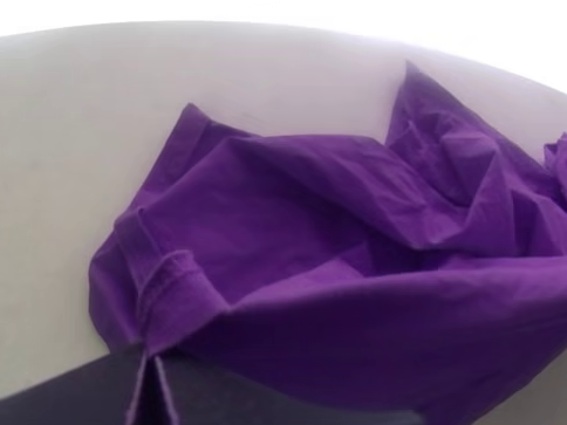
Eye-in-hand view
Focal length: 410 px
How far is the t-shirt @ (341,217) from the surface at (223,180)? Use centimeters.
8.6 cm
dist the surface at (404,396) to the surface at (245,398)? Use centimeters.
14.2 cm
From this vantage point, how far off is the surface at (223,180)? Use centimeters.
27.1 cm
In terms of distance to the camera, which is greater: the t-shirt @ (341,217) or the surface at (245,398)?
the t-shirt @ (341,217)
